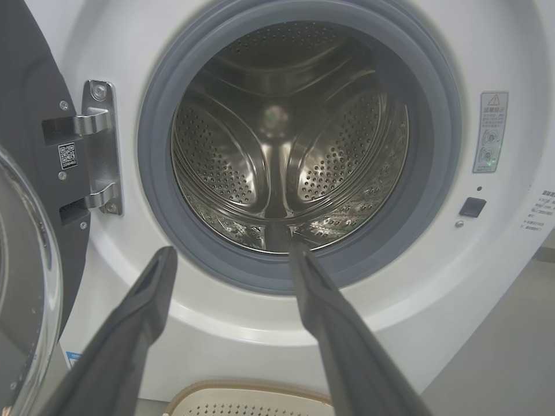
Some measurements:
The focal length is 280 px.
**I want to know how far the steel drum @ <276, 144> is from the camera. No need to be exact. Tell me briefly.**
Close to 60cm.

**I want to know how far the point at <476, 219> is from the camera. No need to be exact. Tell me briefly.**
Close to 34cm.

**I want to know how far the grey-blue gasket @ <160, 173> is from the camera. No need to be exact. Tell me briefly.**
Close to 27cm.

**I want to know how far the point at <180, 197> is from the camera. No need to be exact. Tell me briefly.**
Close to 31cm.

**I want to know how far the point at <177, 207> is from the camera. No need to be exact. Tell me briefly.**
Close to 30cm.

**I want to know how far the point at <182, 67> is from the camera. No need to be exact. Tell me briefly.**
Close to 23cm.

